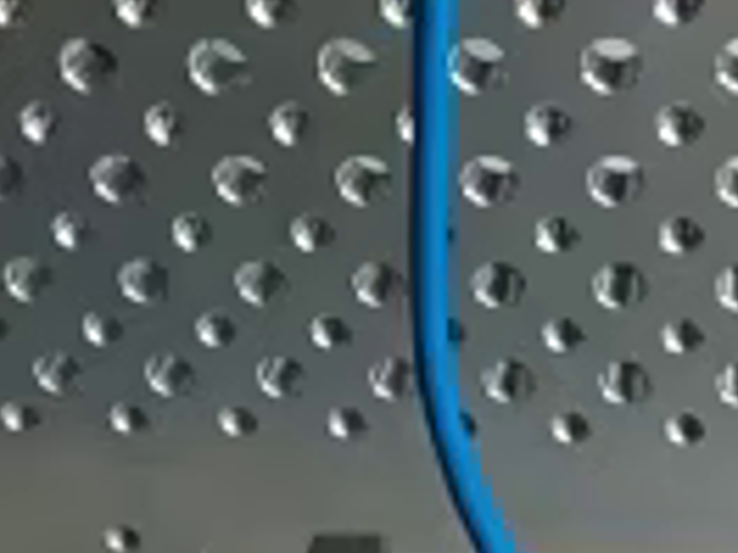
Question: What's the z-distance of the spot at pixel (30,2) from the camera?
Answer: I'd say 26.1 cm.

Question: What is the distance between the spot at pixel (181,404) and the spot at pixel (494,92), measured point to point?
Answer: Somewhere around 8.7 cm.

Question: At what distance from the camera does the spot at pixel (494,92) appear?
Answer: 25.4 cm.

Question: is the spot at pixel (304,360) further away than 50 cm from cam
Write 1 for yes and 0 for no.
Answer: 0

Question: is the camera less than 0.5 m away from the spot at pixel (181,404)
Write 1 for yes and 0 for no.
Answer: 1

